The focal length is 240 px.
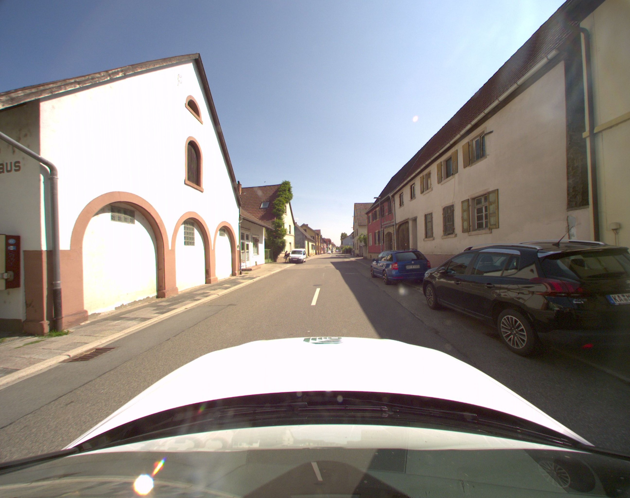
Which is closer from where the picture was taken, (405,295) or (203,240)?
(405,295)

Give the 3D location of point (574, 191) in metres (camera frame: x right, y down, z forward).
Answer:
(6.57, -1.43, 6.07)

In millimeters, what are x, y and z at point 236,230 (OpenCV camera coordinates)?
(-5299, -1063, 15056)

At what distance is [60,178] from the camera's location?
483cm

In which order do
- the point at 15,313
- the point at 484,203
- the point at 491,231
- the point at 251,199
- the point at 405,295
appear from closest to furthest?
the point at 15,313
the point at 405,295
the point at 491,231
the point at 484,203
the point at 251,199

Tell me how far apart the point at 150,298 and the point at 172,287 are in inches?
34.4

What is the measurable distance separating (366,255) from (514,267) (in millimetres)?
30891

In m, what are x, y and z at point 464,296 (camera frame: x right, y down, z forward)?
(2.74, 0.91, 4.45)

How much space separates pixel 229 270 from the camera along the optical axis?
1441 centimetres

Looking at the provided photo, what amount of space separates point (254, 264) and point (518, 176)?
19.6 m

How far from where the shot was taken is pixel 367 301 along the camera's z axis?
6825mm

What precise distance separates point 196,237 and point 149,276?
3303mm

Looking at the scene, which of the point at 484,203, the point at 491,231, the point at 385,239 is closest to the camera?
the point at 491,231

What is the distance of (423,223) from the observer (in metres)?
14.5

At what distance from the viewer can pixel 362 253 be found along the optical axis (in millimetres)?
41419

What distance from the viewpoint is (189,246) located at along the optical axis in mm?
10150

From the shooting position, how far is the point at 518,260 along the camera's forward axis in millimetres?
3436

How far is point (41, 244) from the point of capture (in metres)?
4.63

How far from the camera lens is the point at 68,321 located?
16.3 feet

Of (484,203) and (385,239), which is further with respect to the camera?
(385,239)

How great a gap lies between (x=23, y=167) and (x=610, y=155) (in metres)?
12.2

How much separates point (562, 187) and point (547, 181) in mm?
454

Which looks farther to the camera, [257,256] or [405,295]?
[257,256]
